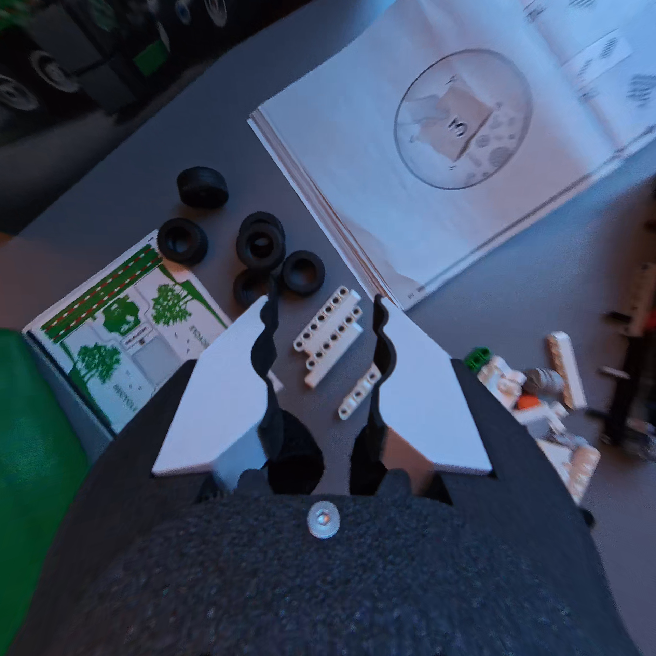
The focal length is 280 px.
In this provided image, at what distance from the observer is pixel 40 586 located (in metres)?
0.045

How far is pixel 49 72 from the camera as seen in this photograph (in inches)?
5.56

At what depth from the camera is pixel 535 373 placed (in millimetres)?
190

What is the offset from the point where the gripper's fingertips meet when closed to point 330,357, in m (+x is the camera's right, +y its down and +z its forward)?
(0.002, 0.035, 0.040)

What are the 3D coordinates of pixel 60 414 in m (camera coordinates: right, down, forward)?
(-0.183, 0.059, 0.188)

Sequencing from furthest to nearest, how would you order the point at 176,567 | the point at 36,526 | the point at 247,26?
the point at 247,26 → the point at 36,526 → the point at 176,567

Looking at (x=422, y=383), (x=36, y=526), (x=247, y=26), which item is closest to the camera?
(x=422, y=383)

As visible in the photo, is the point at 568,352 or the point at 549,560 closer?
the point at 549,560

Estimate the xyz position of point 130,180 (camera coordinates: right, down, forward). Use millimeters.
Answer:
(-140, -104, 195)

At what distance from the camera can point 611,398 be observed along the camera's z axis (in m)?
0.203

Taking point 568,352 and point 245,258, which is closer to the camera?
point 245,258

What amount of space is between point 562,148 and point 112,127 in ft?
0.972

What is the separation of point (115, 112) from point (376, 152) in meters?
0.172

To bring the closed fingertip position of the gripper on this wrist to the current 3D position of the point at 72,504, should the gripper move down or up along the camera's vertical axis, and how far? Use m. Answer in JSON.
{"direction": "down", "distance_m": 0.050}

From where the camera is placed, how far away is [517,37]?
176 millimetres

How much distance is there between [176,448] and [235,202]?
0.589ft

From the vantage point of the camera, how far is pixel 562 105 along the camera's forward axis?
0.585ft

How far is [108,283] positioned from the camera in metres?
0.195

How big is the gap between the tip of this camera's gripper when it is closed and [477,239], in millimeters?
125

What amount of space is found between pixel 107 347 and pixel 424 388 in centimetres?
21.6

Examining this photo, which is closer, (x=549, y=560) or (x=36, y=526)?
(x=549, y=560)

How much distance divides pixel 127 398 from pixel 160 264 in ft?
0.320

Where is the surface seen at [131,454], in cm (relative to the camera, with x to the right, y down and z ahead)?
(-4.6, 2.9, 6.4)

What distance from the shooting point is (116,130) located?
18.4 centimetres

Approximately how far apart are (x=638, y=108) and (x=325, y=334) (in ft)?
0.890

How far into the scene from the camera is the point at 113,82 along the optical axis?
0.163 m

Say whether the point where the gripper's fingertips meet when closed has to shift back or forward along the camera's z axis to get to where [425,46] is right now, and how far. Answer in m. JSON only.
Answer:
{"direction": "forward", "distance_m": 0.033}
